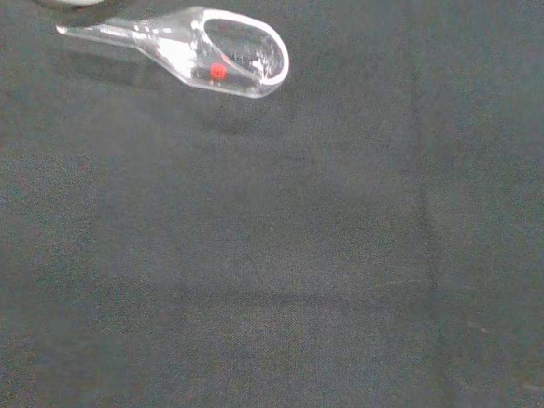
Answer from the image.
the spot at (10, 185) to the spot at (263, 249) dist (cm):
11
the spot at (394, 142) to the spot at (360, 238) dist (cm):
6
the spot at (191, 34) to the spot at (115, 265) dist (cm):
11
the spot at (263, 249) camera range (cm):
26
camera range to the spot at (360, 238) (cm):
27
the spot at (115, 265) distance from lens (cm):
24
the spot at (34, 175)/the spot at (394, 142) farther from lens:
spot at (394, 142)
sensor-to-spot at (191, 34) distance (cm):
27
